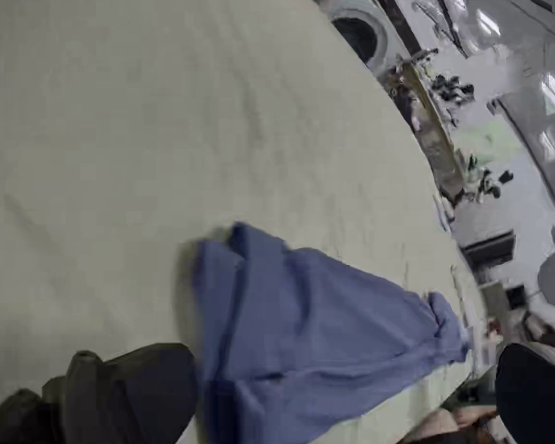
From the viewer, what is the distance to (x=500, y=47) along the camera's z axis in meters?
4.24

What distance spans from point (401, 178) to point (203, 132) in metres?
0.55

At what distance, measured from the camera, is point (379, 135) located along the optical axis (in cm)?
57.4

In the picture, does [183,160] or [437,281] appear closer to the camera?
[183,160]

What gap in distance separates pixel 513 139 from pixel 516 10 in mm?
4336

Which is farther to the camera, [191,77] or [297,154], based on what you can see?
[297,154]

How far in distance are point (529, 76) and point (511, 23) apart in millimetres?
1661

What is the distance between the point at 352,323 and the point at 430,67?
7549 millimetres

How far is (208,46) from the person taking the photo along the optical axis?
0.691 feet

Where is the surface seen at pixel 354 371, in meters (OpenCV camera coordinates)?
(0.058, 0.126, 0.200)

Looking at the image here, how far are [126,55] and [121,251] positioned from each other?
0.12 metres

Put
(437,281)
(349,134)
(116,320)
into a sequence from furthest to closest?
(437,281)
(349,134)
(116,320)

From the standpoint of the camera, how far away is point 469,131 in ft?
14.69

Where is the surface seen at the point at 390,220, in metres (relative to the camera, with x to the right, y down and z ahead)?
(0.182, -0.002, 0.418)

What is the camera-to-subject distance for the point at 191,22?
20.1 cm

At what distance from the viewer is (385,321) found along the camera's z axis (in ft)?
0.87

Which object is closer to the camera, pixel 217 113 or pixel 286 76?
pixel 217 113

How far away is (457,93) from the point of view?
3.45 metres

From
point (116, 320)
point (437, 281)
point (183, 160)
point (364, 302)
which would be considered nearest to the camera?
point (116, 320)

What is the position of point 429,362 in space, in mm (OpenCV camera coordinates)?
(222, 224, 342)

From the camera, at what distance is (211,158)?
0.587 feet

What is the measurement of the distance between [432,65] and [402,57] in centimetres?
609.0

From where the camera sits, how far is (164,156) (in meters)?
0.15
